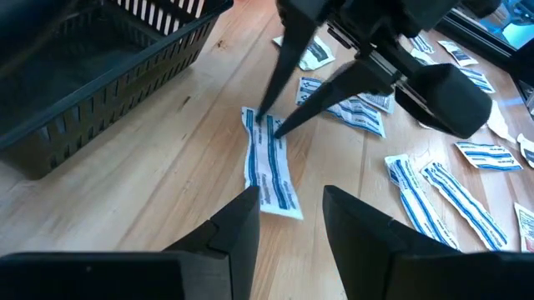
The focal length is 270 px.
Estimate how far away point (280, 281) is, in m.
0.146
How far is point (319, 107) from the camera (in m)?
0.178
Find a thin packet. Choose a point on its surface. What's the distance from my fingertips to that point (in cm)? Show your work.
Where the fingertips would meet: pixel (293, 199), depth ≈ 11.0 cm
Thin packet: pixel (464, 59), depth ≈ 43.5 cm
Forward = object depth - fingertip depth = 43.5 - 11.0 = 32.5 cm
Right of the fingertips ≈ 30.8 cm
Down from the fingertips ≈ -17.1 cm
Total distance = sqrt(forward^2 + right^2 + down^2) = sqrt(32.5^2 + 30.8^2 + (-17.1)^2) = 47.9 cm
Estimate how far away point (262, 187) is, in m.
0.173
